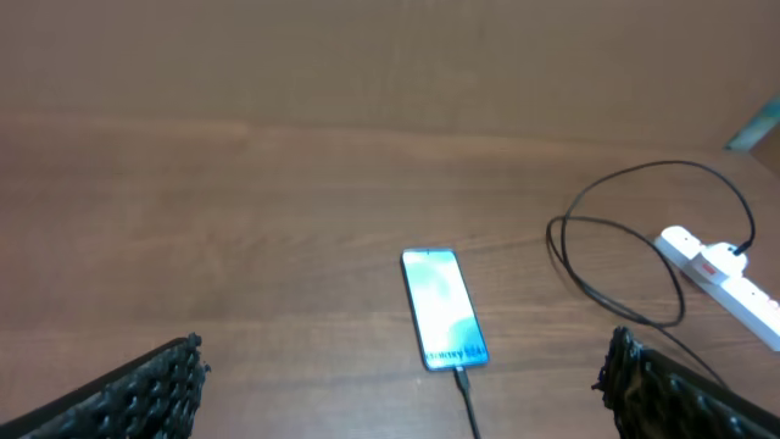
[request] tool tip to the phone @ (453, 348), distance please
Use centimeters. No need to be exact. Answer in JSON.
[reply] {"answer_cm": 37}
